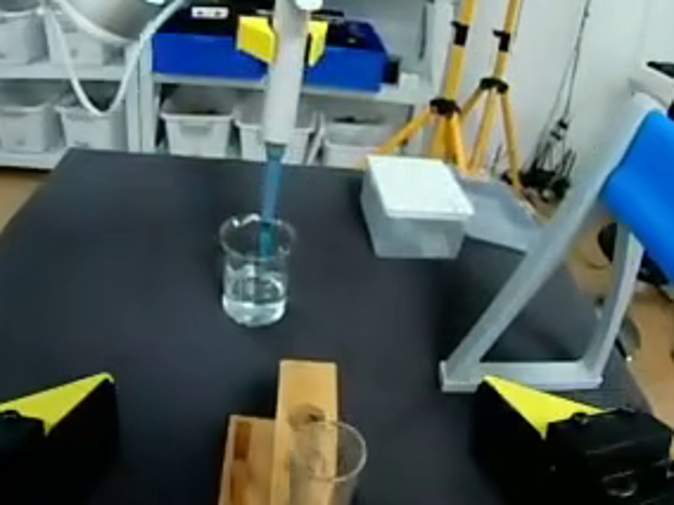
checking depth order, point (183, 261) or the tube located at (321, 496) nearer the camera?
tube located at (321, 496)
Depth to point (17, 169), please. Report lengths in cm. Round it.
199
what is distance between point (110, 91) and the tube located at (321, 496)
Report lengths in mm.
2231
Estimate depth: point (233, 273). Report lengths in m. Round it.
0.42
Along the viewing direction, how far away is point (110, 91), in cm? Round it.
197
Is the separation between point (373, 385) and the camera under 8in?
No
